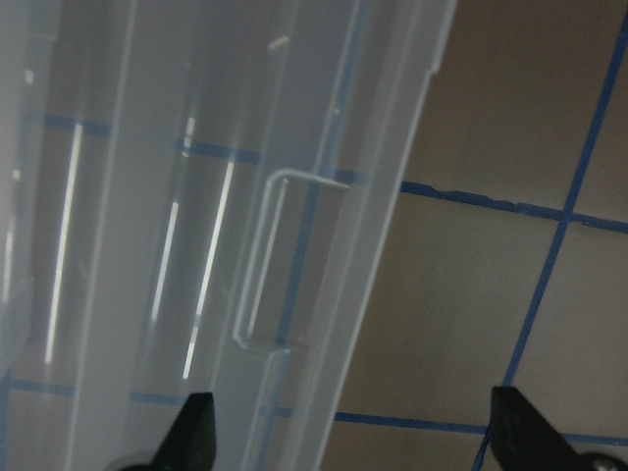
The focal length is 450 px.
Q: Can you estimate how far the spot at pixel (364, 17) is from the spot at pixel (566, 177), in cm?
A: about 23.0cm
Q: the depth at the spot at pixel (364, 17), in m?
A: about 0.357m
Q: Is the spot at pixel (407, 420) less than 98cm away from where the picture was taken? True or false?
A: true
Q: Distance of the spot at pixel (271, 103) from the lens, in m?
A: about 0.366m
